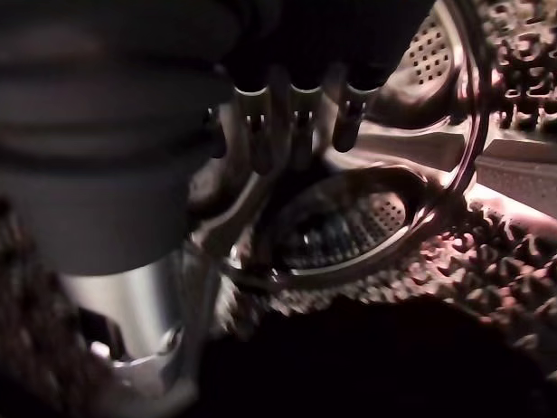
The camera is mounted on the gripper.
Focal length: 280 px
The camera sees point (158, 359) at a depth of 78 millimetres.
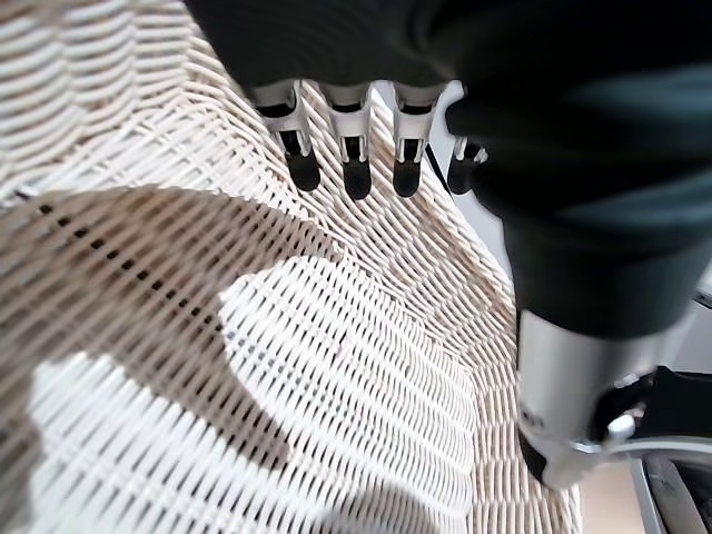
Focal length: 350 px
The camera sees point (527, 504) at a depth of 219 millimetres.
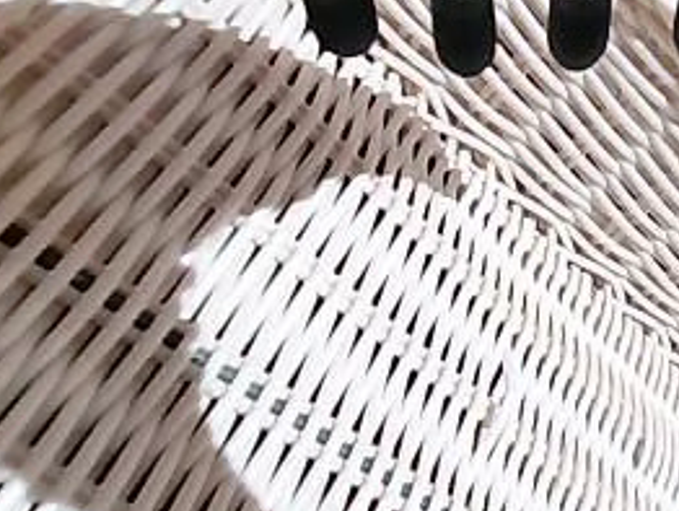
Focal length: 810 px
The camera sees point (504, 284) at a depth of 207 millimetres.
